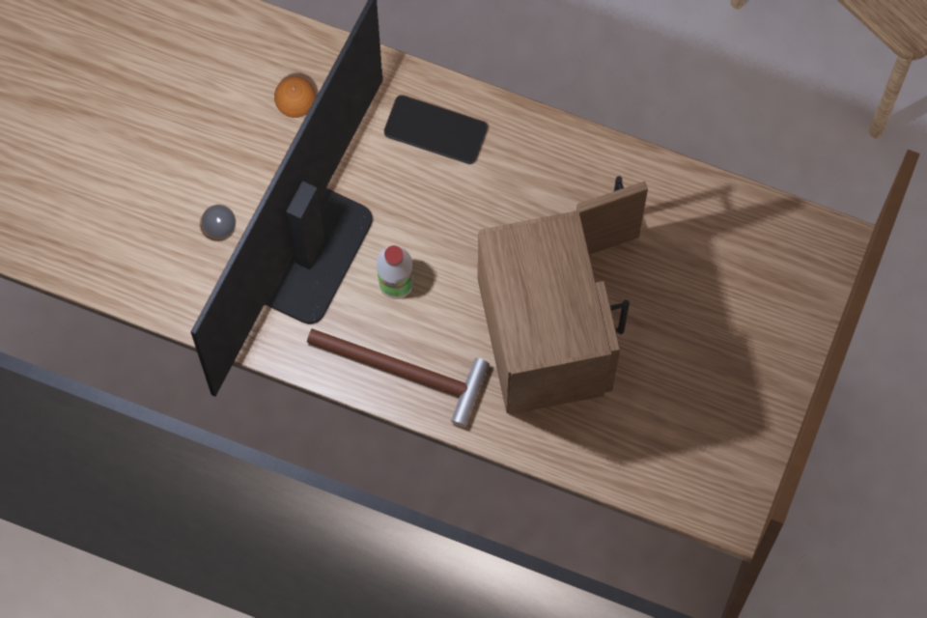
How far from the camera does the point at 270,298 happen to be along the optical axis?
15.696 ft

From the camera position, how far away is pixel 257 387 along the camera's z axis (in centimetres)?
567.5

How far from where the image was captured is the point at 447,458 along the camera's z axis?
563.6 cm

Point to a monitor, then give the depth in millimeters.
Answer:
(291, 219), 4570 millimeters

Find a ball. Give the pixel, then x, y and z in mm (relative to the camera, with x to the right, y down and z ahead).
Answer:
(218, 221), at (-394, -141, 4773)

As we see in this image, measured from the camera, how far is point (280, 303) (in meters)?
4.782

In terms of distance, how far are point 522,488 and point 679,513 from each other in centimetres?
95.3

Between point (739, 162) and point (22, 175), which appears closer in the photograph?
point (22, 175)

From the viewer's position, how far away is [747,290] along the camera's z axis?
4798 millimetres

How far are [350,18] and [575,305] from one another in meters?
1.526

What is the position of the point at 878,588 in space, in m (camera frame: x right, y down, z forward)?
(0.779, 0.525, 5.565)

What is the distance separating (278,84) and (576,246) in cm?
62.3

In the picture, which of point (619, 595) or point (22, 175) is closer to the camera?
point (619, 595)

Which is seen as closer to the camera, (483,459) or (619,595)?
(619,595)

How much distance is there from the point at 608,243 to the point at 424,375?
36.9 cm

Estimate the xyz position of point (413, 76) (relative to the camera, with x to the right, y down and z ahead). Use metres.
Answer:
(-0.082, -0.384, 4.901)

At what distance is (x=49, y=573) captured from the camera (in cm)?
557.5

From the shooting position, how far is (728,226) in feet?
15.840

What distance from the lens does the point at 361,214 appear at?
15.826 ft
